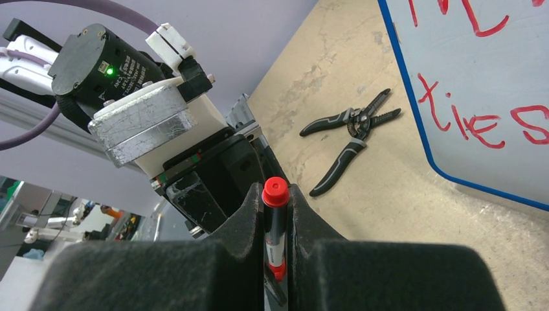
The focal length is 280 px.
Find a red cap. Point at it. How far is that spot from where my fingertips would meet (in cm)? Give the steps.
Where the fingertips would meet: pixel (276, 209), depth ~ 14.8 cm
Red cap: pixel (275, 194), depth ~ 10.9 cm
Forward = object depth - fingertip depth = 10.9 - 14.8 = -3.9 cm
Right of the fingertips ~ 0.0 cm
Down from the fingertips ~ -1.2 cm
Total distance = sqrt(forward**2 + right**2 + down**2) = sqrt((-3.9)**2 + 0.0**2 + (-1.2)**2) = 4.1 cm
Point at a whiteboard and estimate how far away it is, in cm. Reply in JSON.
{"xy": [469, 43], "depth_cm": 15.9}
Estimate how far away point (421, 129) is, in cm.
23.5
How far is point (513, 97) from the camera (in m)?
0.160
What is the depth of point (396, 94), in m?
0.359
